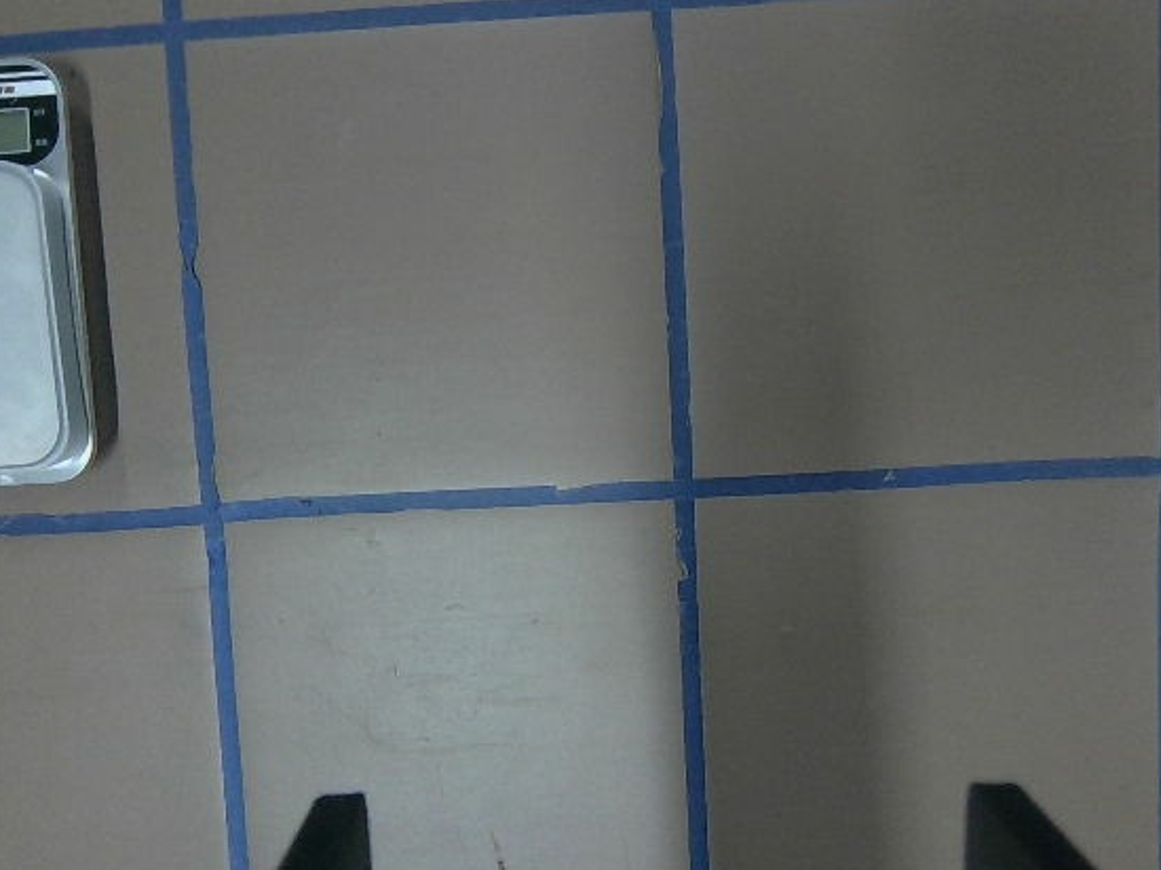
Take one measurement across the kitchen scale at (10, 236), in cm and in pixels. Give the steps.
Physical span ≈ 20.1 cm
Endpoints: (10, 64), (10, 484)
Span in pixels = 484 - 64 = 420 px
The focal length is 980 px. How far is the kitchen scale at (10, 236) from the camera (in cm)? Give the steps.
Depth = focal length × physical span / span in pixels = 980 × 20.1 / 420 = 46.9 cm
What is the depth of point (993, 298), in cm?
48.3
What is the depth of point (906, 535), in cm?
49.3
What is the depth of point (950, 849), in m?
0.505
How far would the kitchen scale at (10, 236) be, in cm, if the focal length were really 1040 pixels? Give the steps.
Depth = focal length × physical span / span in pixels = 1040 × 20.1 / 420 = 49.8 cm
